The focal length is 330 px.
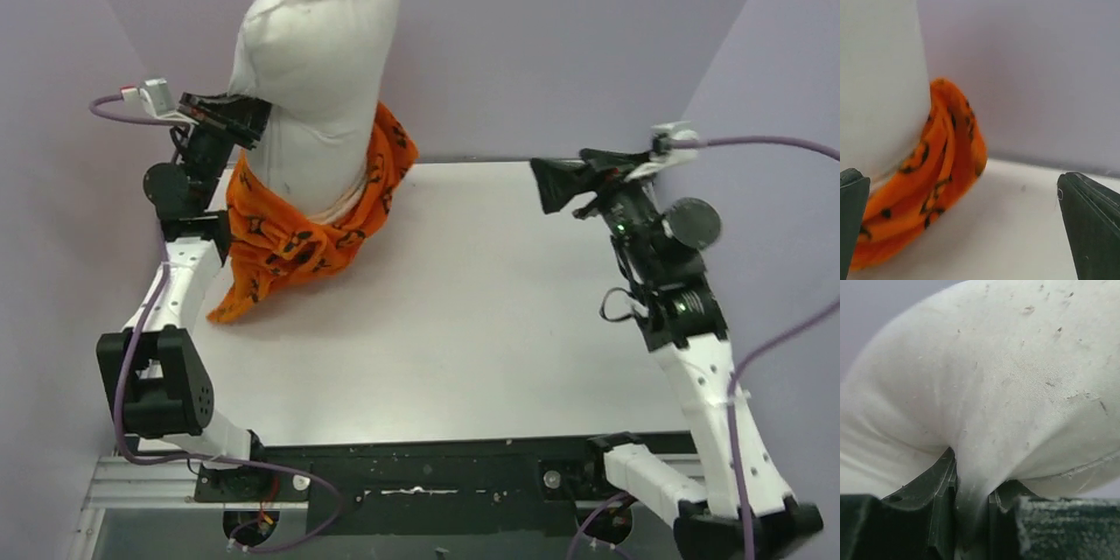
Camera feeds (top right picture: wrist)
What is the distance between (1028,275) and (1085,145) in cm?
28.4

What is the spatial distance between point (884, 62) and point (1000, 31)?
0.841ft

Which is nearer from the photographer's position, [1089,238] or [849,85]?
[1089,238]

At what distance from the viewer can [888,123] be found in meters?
0.47

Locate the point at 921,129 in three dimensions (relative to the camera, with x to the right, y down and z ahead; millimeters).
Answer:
(-94, -17, 532)

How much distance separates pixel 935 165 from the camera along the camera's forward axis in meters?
0.54

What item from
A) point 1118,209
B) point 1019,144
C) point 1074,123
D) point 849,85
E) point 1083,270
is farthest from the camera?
point 1019,144

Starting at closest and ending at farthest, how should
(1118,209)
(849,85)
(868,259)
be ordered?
(1118,209) → (849,85) → (868,259)

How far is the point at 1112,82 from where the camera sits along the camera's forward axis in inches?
22.42

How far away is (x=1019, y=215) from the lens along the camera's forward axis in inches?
26.63

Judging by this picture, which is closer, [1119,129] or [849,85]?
[849,85]

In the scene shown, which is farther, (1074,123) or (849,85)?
(1074,123)

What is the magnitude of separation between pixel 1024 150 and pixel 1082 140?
147 mm

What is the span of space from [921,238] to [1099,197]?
63.0cm

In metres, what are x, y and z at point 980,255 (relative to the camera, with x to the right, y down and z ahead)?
(0.001, 0.217, 0.626)

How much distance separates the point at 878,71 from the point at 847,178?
323mm

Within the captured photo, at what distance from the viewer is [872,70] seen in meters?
0.42

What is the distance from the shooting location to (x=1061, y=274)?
0.56 meters

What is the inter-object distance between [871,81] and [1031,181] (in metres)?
0.44

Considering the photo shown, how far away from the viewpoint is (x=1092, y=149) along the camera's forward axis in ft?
2.25

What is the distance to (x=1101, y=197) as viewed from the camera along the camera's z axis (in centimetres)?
10.8

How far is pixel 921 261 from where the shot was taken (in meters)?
0.65

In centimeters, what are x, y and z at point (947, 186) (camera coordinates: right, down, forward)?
(-5.7, 7.9, 57.1)
